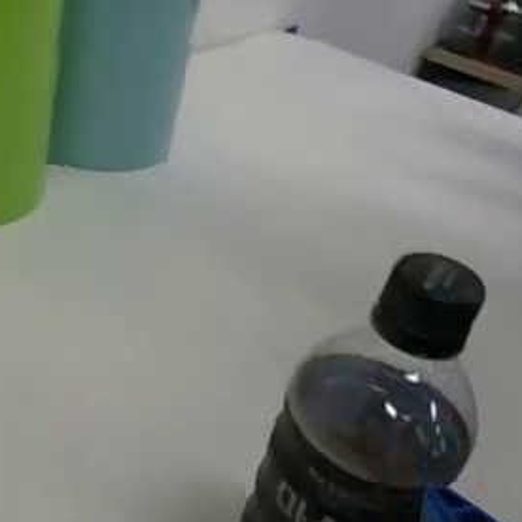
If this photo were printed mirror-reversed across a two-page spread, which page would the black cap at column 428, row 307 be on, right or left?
left
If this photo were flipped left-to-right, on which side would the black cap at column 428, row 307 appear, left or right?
left
